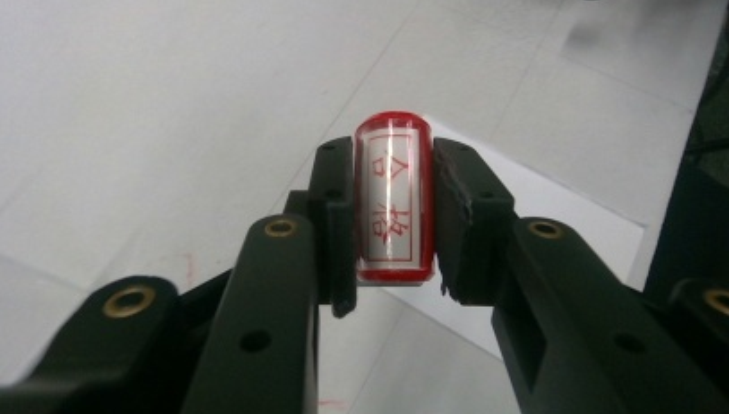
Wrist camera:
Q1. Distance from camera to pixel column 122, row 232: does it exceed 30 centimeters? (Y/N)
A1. N

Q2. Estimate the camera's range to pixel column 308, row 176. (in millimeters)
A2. 233 millimeters or so.

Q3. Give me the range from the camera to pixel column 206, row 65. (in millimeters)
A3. Estimated at 263 millimeters.

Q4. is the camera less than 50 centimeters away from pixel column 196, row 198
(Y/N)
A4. Y

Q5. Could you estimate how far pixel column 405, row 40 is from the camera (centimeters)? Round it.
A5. Maybe 27 centimeters.

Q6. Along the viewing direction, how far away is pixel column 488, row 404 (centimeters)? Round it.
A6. I'd say 19 centimeters.

